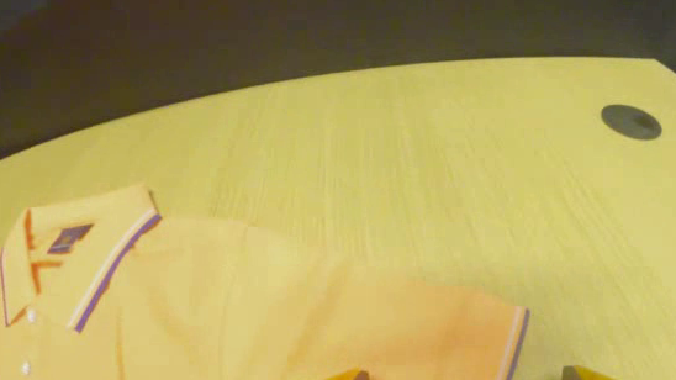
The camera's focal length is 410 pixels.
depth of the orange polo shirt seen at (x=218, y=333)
~17.4 centimetres.

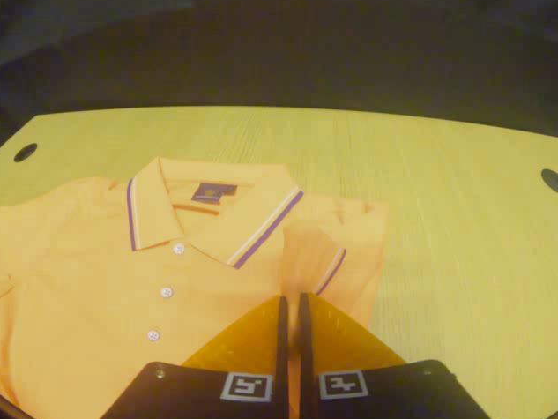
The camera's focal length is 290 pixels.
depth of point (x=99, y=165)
~30.5 centimetres.

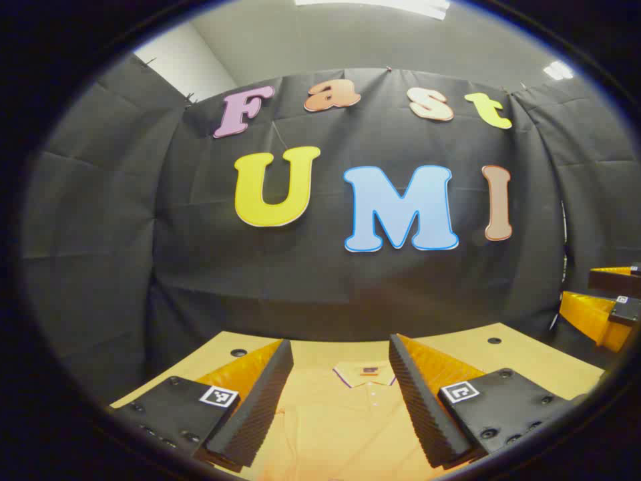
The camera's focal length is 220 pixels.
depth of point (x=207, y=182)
~79.3 centimetres.

